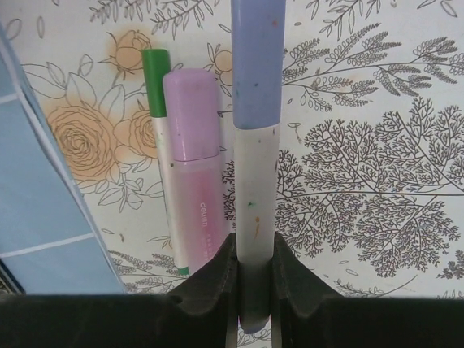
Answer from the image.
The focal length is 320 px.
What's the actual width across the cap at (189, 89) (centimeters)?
2.3 cm

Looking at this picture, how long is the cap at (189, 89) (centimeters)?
4.0 cm

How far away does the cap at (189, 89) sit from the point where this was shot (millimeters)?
139 mm

